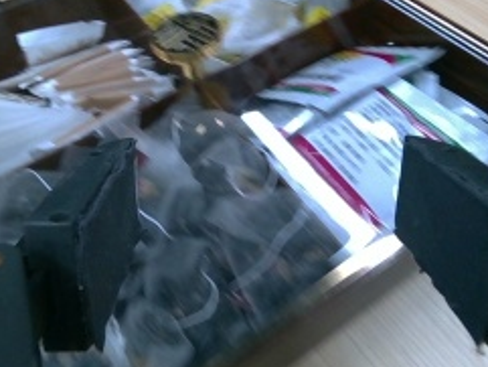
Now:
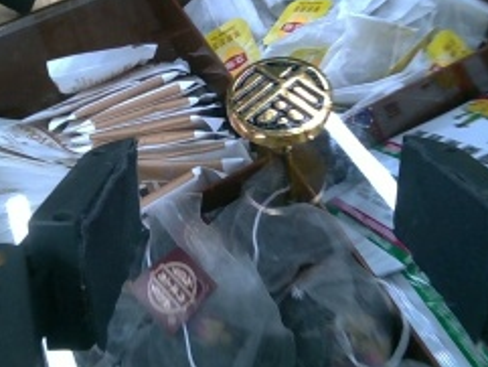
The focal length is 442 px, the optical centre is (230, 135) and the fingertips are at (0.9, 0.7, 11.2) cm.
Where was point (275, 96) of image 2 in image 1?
[186, 36]
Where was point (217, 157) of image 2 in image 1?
[149, 88]
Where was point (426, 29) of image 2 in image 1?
[302, 4]
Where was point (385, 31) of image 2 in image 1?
[271, 5]
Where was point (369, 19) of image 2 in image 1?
out of view
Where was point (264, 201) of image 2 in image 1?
[184, 112]
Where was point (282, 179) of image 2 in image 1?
[197, 99]
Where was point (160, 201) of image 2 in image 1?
[109, 117]
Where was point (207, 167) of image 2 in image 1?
[142, 94]
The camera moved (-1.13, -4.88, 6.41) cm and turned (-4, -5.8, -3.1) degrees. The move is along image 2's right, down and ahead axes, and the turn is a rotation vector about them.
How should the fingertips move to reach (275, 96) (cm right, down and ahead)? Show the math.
In image 1: (186, 36)
Lens distortion: small
With the camera's turn undone = (186, 36) rotated by (4, 5.8, 3.1) degrees = (237, 2)
Disparity in y = 2 - 96 = -94 px
Pixels from centre = 2 - 135 = -133 px
Depth = (focal length * move down - pixels from centre * move ahead) / disparity = (442 * (-4.88) - (-133) * 6.41) / (-94) = (-2156.96 - (-852.53)) / (-94) = -1304.43 / (-94) = 13.9 cm
Right of the camera = (x - centre x) * depth / focal length = (275 - 230) * 13.9 / 442 = 1.4 cm
Down from the camera = (y - centre y) * depth / focal length = (96 - 135) * 13.9 / 442 = -1.2 cm
From the fingertips = (right, down, depth) - fingertips = (1.4, -1.2, 13.9) - (0.9, 0.7, 11.2) = (0.5, -1.9, 2.7) cm
Between the fingers? no
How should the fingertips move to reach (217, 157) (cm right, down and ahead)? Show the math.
In image 1: (149, 88)
Lens distortion: small
With the camera's turn undone = (149, 88) rotated by (4, 5.8, 3.1) degrees = (197, 54)
Disparity in y = 54 - 157 = -103 px
Pixels from centre = 54 - 135 = -81 px
Depth = (focal length * move down - pixels from centre * move ahead) / disparity = (442 * (-4.88) - (-81) * 6.41) / (-103) = (-2156.96 - (-519.21)) / (-103) = -1637.75 / (-103) = 15.9 cm
Right of the camera = (x - centre x) * depth / focal length = (217 - 230) * 15.9 / 442 = -0.5 cm
Down from the camera = (y - centre y) * depth / focal length = (157 - 135) * 15.9 / 442 = 0.8 cm
From the fingertips = (right, down, depth) - fingertips = (-0.5, 0.8, 15.9) - (0.9, 0.7, 11.2) = (-1.4, 0.1, 4.7) cm
Between the fingers? no
